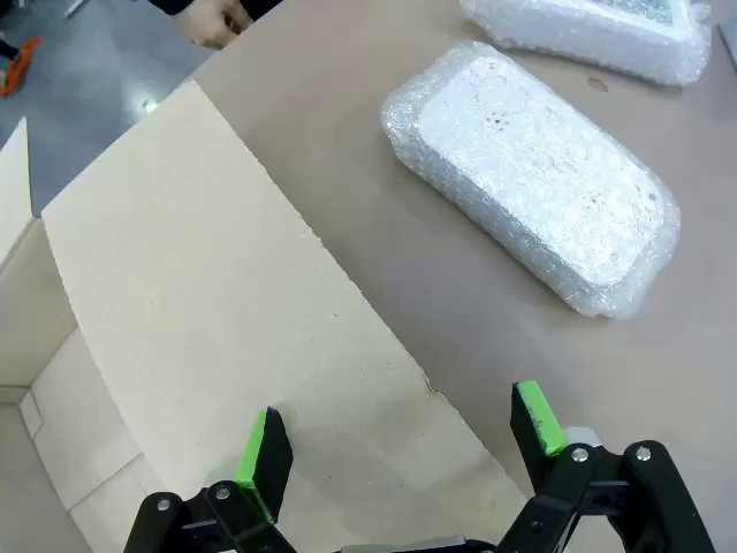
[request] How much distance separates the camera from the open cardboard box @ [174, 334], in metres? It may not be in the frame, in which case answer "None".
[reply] 0.15
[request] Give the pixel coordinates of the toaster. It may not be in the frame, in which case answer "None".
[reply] None
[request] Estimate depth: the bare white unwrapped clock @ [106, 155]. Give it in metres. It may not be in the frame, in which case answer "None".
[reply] None
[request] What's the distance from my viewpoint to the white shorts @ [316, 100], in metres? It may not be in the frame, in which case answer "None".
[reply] None
